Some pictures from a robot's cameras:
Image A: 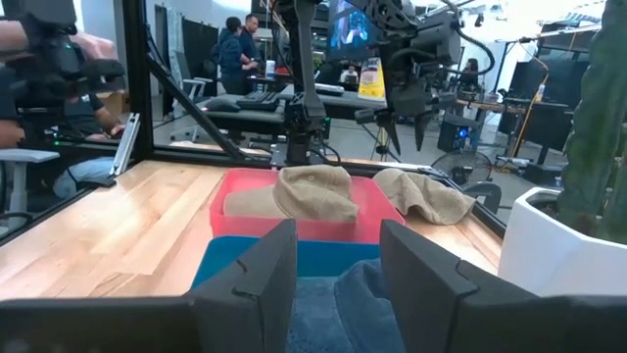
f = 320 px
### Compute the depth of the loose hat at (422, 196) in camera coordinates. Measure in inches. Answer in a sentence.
The camera is separated from the loose hat at (422, 196) by 23.4 inches.

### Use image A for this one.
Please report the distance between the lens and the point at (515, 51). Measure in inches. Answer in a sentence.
The depth at the point at (515, 51) is 154.5 inches.

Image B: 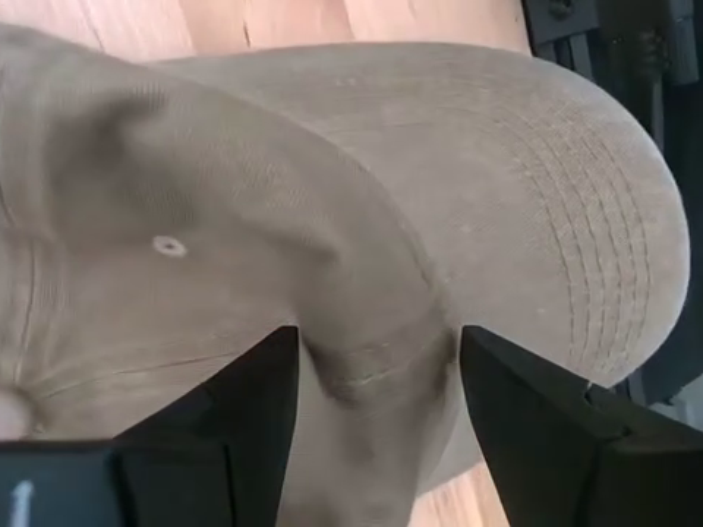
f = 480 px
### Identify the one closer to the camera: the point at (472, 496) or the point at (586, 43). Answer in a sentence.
Out of the point at (472, 496) and the point at (586, 43), closest to the camera is the point at (586, 43).

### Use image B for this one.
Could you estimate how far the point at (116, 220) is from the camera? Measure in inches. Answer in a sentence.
Along the camera's viewing axis, the point at (116, 220) is 4.7 inches out.

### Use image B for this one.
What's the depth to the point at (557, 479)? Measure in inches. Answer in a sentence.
The depth of the point at (557, 479) is 2.7 inches.

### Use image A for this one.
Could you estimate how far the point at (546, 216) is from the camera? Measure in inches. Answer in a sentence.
Looking through the camera, the point at (546, 216) is about 12.1 inches away.

